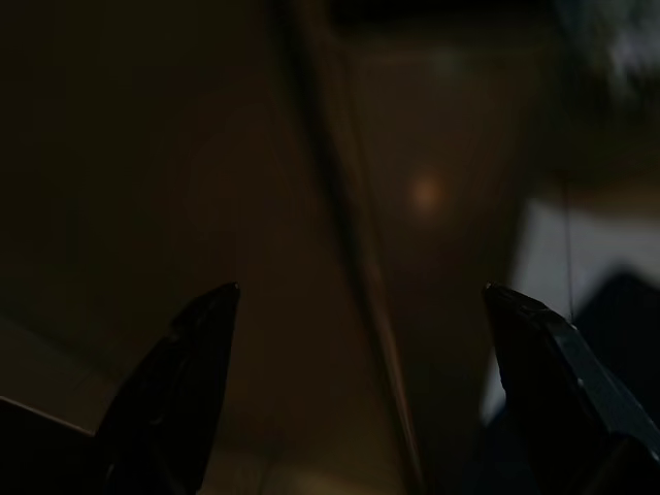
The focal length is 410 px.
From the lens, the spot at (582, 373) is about 7.3 centimeters away.
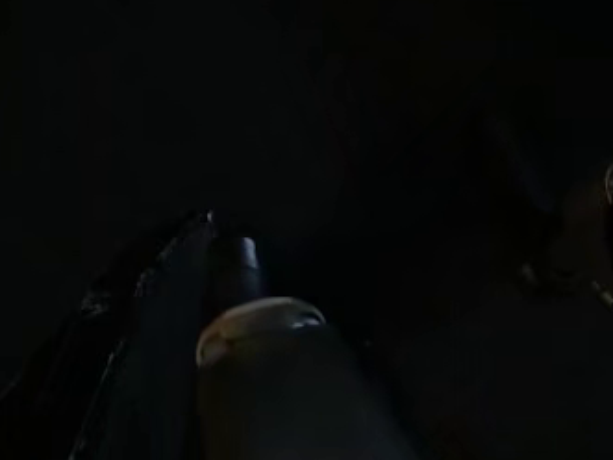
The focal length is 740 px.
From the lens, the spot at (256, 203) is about 65.4 centimeters away.
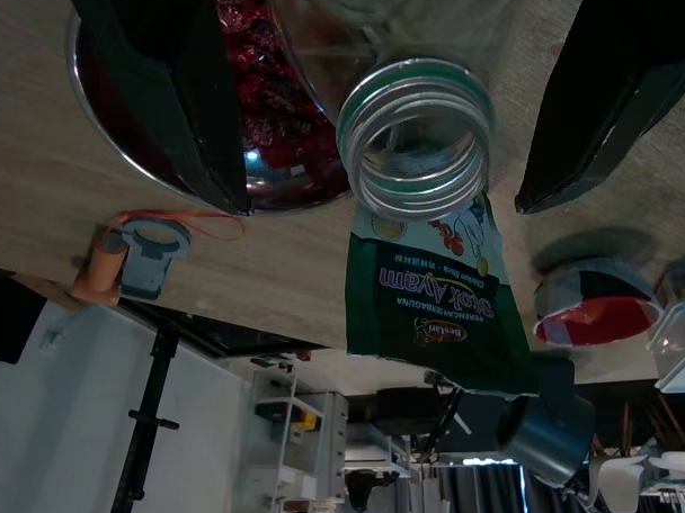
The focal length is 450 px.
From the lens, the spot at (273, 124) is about 29.2 centimeters away.
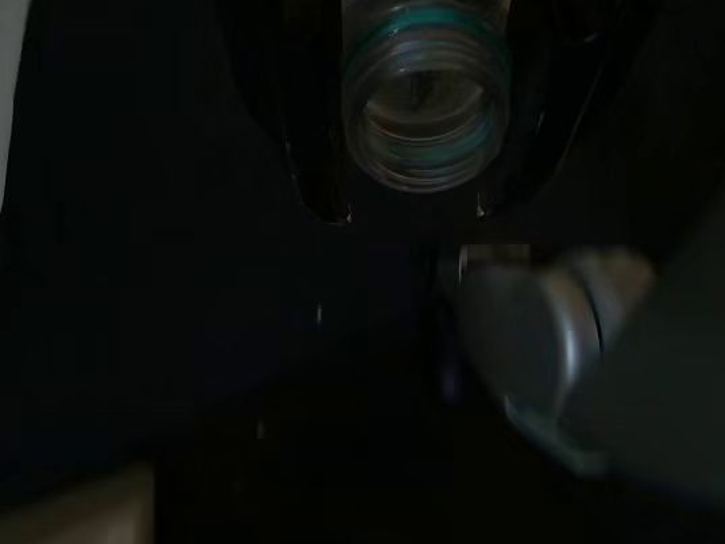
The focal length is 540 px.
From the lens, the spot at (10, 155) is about 67.1 centimeters away.
